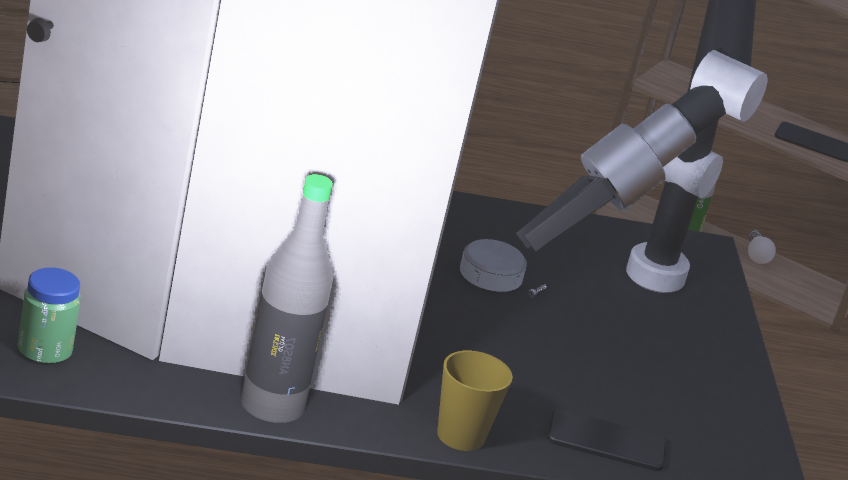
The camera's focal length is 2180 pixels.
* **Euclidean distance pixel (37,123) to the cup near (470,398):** 0.59 meters
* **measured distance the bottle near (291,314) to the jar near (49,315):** 0.28 meters
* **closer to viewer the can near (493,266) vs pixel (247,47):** pixel (247,47)
